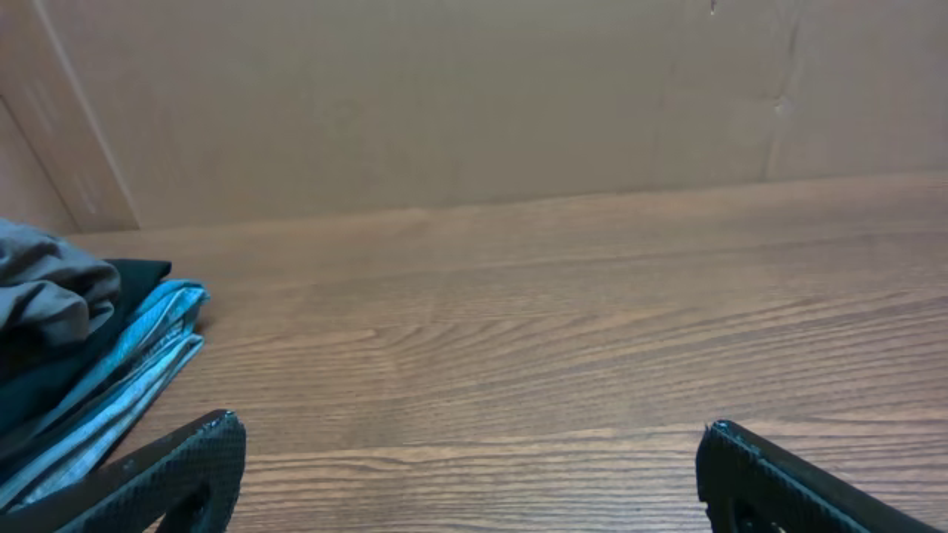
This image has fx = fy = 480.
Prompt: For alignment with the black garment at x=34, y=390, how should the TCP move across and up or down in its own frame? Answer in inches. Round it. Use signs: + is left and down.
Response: (10, 4)

